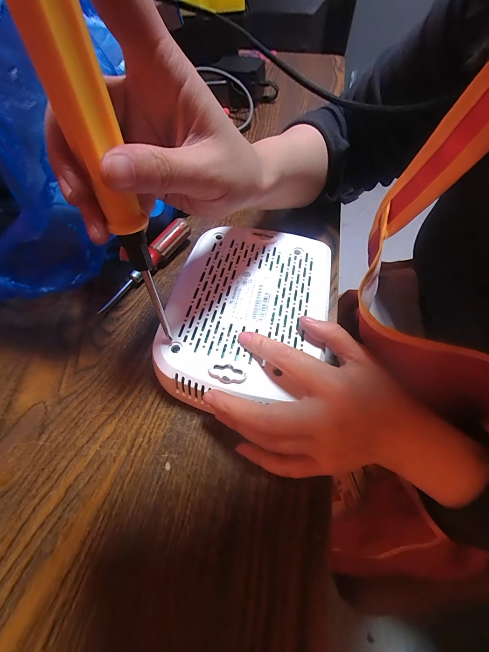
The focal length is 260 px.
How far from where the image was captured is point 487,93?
0.129 meters

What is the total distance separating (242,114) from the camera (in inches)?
17.90

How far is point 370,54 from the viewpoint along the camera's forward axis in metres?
1.079

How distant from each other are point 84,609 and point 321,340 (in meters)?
0.216

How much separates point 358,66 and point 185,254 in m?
1.418

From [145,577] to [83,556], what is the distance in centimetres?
4.1

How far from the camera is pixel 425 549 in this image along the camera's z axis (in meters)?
0.286

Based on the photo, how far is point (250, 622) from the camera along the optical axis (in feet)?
0.478

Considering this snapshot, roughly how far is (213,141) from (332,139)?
0.161 m

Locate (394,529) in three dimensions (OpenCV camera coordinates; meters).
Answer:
(0.166, 0.226, 0.291)

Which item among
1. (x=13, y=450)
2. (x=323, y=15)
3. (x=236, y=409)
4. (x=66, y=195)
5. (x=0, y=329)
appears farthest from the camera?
(x=323, y=15)

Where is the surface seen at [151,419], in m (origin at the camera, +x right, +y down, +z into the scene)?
(-0.071, 0.072, 0.201)

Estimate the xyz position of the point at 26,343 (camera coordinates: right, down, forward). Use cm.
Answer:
(-20.1, 1.7, 24.2)

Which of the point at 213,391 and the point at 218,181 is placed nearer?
the point at 218,181

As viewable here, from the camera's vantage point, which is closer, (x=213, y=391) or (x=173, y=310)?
(x=213, y=391)

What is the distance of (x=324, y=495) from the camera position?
0.572ft

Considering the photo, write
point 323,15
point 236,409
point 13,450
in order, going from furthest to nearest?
point 323,15 → point 13,450 → point 236,409

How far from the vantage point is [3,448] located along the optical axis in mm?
193

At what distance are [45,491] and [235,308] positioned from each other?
184mm

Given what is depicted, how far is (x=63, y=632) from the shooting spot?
0.145m

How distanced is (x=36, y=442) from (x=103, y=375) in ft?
0.207

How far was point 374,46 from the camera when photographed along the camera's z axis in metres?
1.071

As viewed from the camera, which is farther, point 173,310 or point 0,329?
point 0,329
